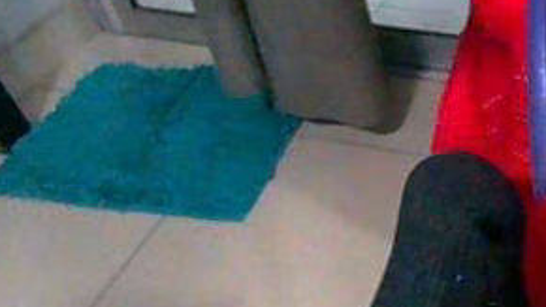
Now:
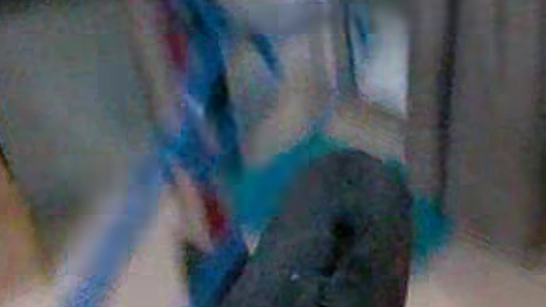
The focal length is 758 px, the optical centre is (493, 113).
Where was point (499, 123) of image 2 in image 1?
out of view
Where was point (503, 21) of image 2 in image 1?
out of view
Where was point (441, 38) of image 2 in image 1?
out of view
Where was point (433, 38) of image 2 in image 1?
out of view
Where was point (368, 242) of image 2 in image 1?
on the gripper
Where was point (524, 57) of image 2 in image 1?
out of view
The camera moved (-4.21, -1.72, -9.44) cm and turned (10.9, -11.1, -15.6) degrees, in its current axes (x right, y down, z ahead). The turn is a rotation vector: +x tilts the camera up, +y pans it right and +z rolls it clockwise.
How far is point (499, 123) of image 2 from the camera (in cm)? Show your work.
In image 1: out of view, so can't triangulate
Estimated depth ≈ 109.4 cm
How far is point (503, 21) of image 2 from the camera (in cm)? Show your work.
In image 1: out of view, so can't triangulate
Estimated depth ≈ 102.1 cm
